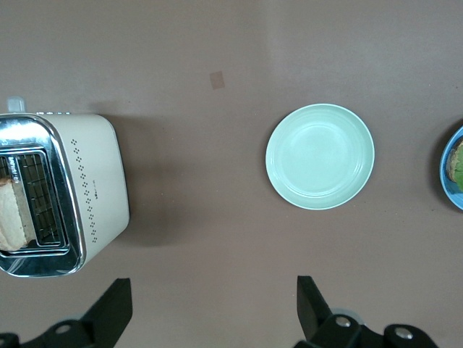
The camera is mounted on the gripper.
If this photo were printed on thin paper, held up to a light and viewed from the back, on which side would the mint-green plate at pixel column 320, row 148 be: left or right?
Answer: Left.
For the longest reach from an image edge to the toaster, should the arm enter from the right or left edge?
Answer: Right.
